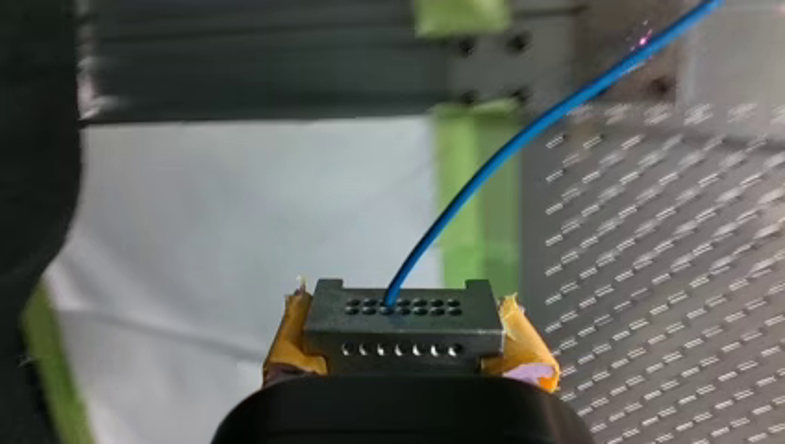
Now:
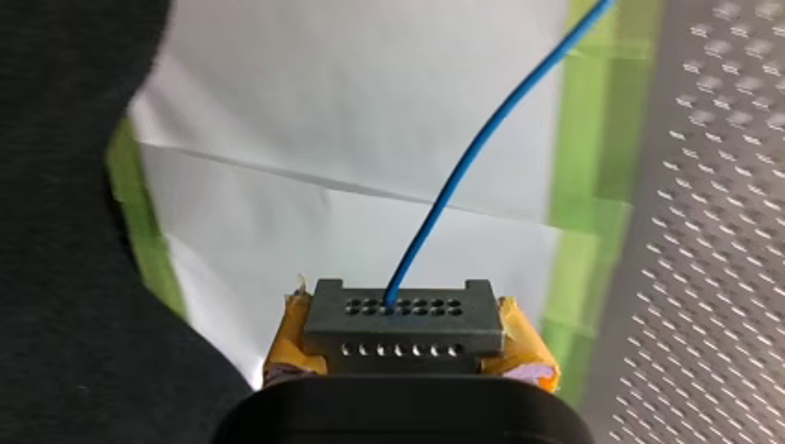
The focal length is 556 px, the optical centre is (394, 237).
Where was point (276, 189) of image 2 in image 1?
[186, 354]
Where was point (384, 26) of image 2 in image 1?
[279, 214]
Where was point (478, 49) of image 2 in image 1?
[364, 237]
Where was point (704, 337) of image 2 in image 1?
out of view
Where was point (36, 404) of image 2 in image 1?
out of view
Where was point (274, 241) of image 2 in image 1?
[186, 403]
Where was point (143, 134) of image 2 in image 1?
[59, 299]
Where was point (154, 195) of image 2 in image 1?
[68, 355]
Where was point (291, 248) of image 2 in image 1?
[203, 411]
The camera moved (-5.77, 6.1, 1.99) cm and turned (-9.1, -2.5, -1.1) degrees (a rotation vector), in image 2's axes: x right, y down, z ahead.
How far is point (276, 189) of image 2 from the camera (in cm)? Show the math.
In image 1: (186, 354)
Lens distortion: small
Without the rotation = (186, 354) rotated by (9.1, 2.5, 1.1) degrees = (216, 259)
Shift in y = 259 - 189 = 70 px
Pixels from centre = 259 - 237 = 22 px
Depth = (focal length · move down - pixels from centre · move ahead) / shift = (556 · 6.1 - 22 · 1.99) / 70 = (3391.6 - 43.78) / 70 = 3347.82 / 70 = 47.8 cm
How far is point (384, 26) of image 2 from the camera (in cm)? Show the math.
In image 1: (279, 214)
Lens distortion: small
Without the rotation = (279, 214) rotated by (9.1, 2.5, 1.1) degrees = (303, 123)
Shift in y = 123 - 26 = 97 px
Pixels from centre = 123 - 237 = -114 px
Depth = (focal length · move down - pixels from centre · move ahead) / shift = (556 · 6.1 - (-114) · 1.99) / 97 = (3391.6 - (-226.86)) / 97 = 3618.46 / 97 = 37.3 cm
